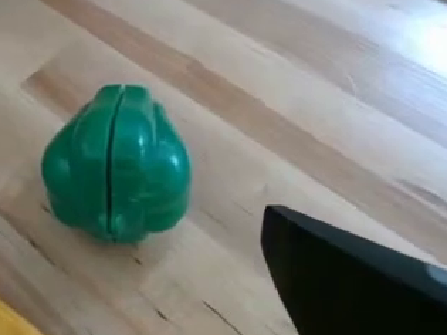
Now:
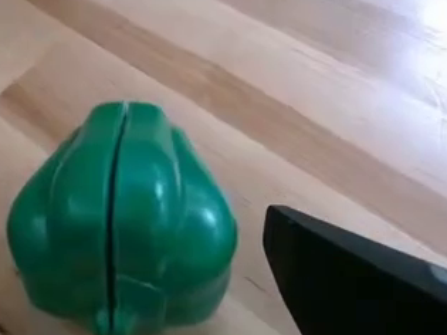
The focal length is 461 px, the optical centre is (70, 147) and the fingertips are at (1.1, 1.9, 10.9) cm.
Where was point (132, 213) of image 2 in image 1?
[123, 155]
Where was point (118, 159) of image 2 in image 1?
[115, 122]
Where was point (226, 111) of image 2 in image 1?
[197, 94]
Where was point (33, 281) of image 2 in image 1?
[58, 199]
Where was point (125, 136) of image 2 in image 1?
[121, 107]
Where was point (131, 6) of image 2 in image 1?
[130, 11]
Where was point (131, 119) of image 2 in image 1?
[126, 96]
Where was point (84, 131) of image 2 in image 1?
[93, 104]
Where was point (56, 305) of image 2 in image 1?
[72, 218]
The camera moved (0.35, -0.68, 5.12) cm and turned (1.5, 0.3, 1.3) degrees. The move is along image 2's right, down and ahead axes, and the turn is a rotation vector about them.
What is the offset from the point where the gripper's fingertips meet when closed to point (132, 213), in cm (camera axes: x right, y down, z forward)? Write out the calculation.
In image 1: (123, 155)
Lens distortion: small
Corrected for the turn = (123, 155) rotated by (-1.5, -0.3, -1.3) degrees = (121, 166)
Disparity in y = 166 − 213 = -47 px
Pixels from centre = 166 − 147 = 19 px
Depth = (focal length × move down − pixels from centre × move ahead) ÷ disparity = (461 × (-0.68) − 19 × 5.12) ÷ (-47) = (-313.48 − 97.28) ÷ (-47) = -410.76 ÷ (-47) = 8.7 cm
Right of the camera = (x − centre x) × depth ÷ focal length = (132 − 70) × 8.7 ÷ 461 = 1.2 cm
Down from the camera = (y − centre y) × depth ÷ focal length = (213 − 147) × 8.7 ÷ 461 = 1.2 cm
From the fingertips = (right, down, depth) − fingertips = (1.2, 1.2, 8.7) − (1.1, 1.9, 10.9) = (0.1, -0.7, -2.2) cm
Between the fingers? maybe
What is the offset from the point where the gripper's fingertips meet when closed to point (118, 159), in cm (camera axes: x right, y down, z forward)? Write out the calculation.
In image 1: (115, 122)
Lens distortion: small
Corrected for the turn = (115, 122) rotated by (-1.5, -0.3, -1.3) degrees = (112, 133)
Disparity in y = 133 − 159 = -26 px
Pixels from centre = 133 − 147 = -14 px
Depth = (focal length × move down − pixels from centre × move ahead) ÷ disparity = (461 × (-0.68) − (-14) × 5.12) ÷ (-26) = (-313.48 − (-71.68)) ÷ (-26) = -241.8 ÷ (-26) = 9.3 cm
Right of the camera = (x − centre x) × depth ÷ focal length = (118 − 70) × 9.3 ÷ 461 = 1.0 cm
Down from the camera = (y − centre y) × depth ÷ focal length = (159 − 147) × 9.3 ÷ 461 = 0.2 cm
From the fingertips = (right, down, depth) − fingertips = (1.0, 0.2, 9.3) − (1.1, 1.9, 10.9) = (-0.1, -1.7, -1.6) cm
Between the fingers? no
